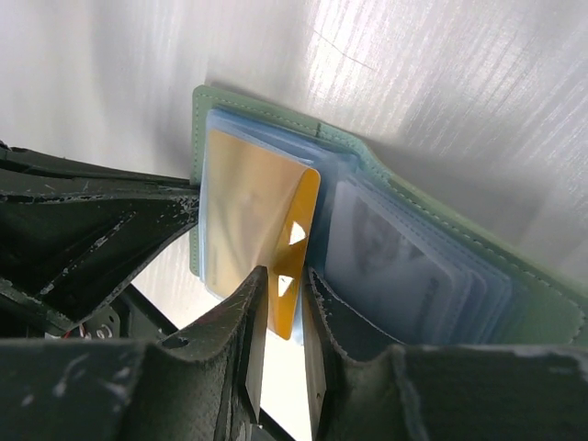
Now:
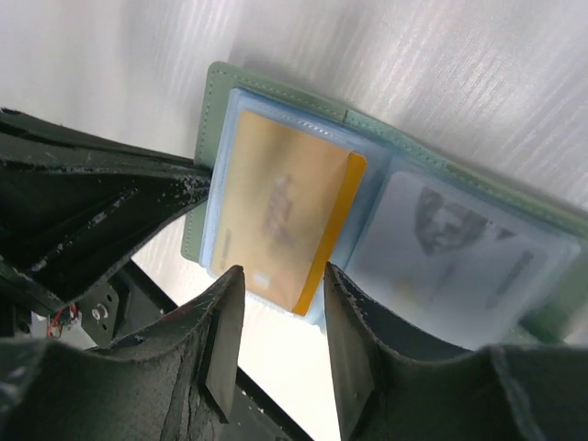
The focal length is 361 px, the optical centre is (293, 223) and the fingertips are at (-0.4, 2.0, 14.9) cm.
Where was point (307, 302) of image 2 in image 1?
[288, 325]
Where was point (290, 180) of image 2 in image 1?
[255, 198]
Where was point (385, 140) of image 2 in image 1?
[355, 153]
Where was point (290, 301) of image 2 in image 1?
[271, 324]
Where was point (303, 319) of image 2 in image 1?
[287, 341]
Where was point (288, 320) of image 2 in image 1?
[274, 341]
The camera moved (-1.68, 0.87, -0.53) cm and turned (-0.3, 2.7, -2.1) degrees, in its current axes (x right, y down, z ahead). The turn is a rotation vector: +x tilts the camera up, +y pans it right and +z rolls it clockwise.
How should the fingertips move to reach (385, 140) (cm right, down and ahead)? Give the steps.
In image 1: (355, 153)
Lens distortion: small
Without the rotation = (355, 153) rotated by (0.3, -2.7, 2.1) degrees = (340, 154)
Parallax in x = 340 − 385 = -45 px
Pixels from centre = 340 − 293 = 47 px
Depth = (focal length × move right − pixels from centre × move ahead) / parallax = (361 × (-1.68) − 47 × (-0.53)) / (-45) = (-606.48 − (-24.91)) / (-45) = -581.57 / (-45) = 12.9 cm
Right of the camera = (x − centre x) × depth / focal length = (385 − 293) × 12.9 / 361 = 3.3 cm
Down from the camera = (y − centre y) × depth / focal length = (140 − 223) × 12.9 / 361 = -3.0 cm
Offset = (right, down, depth) − fingertips = (3.3, -3.0, 12.9) − (-0.4, 2.0, 14.9) = (3.7, -5.0, -2.0) cm
Would the fingertips close on that exact spot? no
